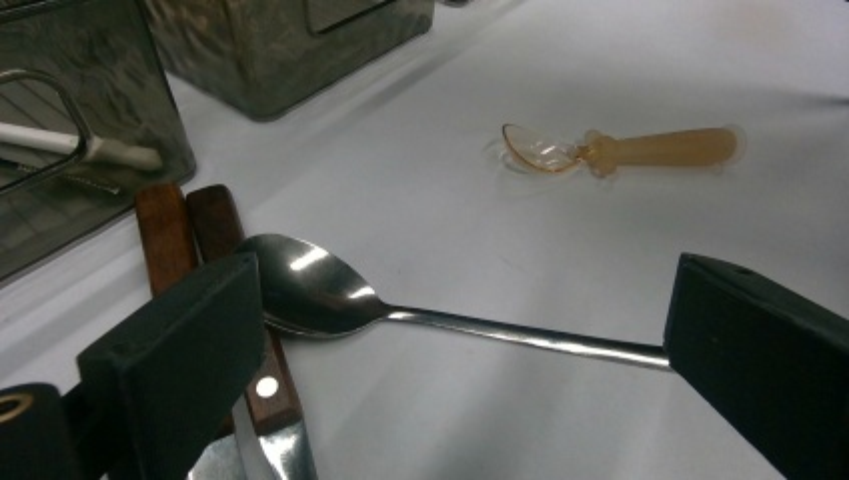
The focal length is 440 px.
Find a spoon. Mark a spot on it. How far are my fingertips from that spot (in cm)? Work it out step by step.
Where the fingertips would meet: at (461, 268), depth ≈ 11.4 cm
Spoon: at (703, 147), depth ≈ 21.8 cm
Ahead = object depth - fingertip depth = 21.8 - 11.4 = 10.4 cm
Right of the fingertips ≈ 13.1 cm
Down from the fingertips ≈ -5.5 cm
Straight-line distance = sqrt(ahead^2 + right^2 + down^2) = sqrt(10.4^2 + 13.1^2 + (-5.5)^2) = 17.6 cm
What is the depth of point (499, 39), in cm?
29.2
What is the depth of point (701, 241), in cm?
19.1
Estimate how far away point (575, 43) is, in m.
0.300
